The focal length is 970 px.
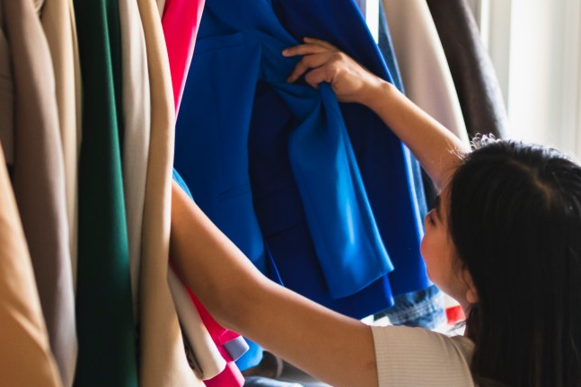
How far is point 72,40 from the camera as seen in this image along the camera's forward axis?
3.44 feet

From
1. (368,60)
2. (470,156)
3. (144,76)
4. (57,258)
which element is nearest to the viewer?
(57,258)

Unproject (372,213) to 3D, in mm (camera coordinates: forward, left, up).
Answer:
(1598, -133, -32)

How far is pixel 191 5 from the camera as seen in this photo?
1267mm

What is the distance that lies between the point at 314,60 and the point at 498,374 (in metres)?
0.55

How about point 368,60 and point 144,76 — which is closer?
point 144,76

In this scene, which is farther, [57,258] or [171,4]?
[171,4]

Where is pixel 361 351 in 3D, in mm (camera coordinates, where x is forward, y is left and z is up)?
(1274, -92, -206)

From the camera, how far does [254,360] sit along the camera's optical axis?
147 centimetres

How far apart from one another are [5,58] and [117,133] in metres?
0.18

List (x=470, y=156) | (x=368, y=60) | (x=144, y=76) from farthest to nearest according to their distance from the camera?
(x=368, y=60) → (x=470, y=156) → (x=144, y=76)

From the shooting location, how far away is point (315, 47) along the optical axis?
1526mm

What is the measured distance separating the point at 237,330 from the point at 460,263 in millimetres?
320

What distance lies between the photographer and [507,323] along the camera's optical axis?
1.29m

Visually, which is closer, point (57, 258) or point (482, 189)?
point (57, 258)

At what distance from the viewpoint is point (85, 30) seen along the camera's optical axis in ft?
3.53

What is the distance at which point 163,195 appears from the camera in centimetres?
114

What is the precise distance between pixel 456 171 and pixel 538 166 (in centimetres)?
12

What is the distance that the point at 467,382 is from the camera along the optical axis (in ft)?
4.23

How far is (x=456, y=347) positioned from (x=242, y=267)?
0.32 metres

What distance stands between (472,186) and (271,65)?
41 centimetres

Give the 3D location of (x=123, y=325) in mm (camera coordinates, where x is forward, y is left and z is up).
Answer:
(1084, 187, -148)

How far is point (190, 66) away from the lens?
1.48 metres
